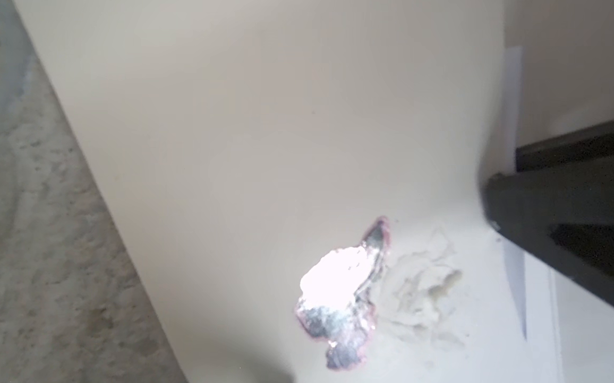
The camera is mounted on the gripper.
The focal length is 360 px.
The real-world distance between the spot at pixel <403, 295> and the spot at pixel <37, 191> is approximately 9.6 cm.
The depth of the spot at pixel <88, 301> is 7.6 cm.
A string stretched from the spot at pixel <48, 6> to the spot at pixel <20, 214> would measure 4.1 cm.
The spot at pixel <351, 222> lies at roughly 9.4 cm from the camera.
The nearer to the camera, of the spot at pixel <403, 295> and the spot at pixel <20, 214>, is the spot at pixel <20, 214>.
